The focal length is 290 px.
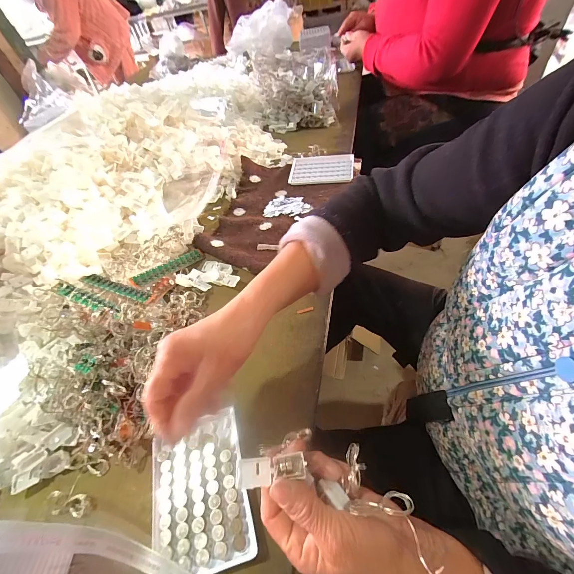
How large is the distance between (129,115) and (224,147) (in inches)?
8.41

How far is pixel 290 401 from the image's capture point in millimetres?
328

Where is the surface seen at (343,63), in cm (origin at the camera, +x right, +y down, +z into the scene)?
(21.1, -84.2, 108.1)

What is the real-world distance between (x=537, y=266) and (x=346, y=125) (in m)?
0.676

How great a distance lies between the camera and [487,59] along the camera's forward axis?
2.706 ft

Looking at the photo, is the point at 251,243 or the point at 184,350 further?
the point at 251,243

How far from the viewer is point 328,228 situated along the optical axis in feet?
0.985

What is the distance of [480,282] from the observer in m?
0.256

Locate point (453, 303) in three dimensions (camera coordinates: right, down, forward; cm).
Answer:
(17.5, 1.8, 30.1)

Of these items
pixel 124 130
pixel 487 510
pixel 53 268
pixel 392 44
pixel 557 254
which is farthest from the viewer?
pixel 392 44

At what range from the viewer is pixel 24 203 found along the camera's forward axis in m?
0.531

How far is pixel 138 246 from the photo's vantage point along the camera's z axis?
20.99 inches

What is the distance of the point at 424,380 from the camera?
1.287 ft

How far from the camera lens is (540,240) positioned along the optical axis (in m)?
0.193

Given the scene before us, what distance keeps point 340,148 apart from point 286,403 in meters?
0.600

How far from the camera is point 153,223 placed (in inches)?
21.90

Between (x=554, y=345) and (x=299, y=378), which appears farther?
(x=299, y=378)

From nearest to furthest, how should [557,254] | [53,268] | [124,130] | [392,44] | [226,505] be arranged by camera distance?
[557,254] → [226,505] → [53,268] → [124,130] → [392,44]

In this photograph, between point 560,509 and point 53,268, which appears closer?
point 560,509

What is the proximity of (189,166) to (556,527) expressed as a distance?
0.708m

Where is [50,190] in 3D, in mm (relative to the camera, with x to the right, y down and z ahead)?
(-444, -181, 539)

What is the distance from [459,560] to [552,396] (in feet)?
0.464

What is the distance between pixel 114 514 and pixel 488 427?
360mm
